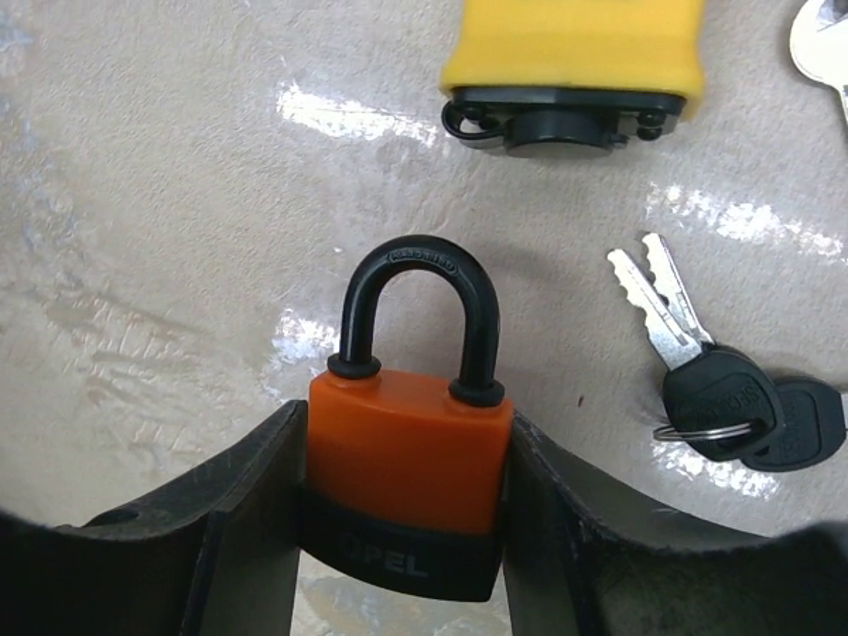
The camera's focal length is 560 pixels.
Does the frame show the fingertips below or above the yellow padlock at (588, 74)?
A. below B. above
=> A
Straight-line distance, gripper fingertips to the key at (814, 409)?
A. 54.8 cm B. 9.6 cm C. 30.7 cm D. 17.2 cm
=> B
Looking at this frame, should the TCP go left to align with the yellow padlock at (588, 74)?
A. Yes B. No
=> B
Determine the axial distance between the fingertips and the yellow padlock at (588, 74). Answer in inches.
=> 0.7 in.
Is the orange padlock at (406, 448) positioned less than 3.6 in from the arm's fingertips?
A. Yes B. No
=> A
